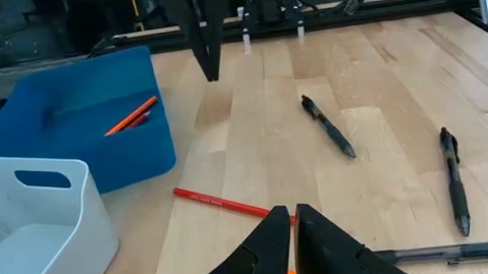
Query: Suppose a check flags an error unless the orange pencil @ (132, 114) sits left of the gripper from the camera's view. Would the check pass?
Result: Yes.
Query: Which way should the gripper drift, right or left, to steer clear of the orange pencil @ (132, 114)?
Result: Right.
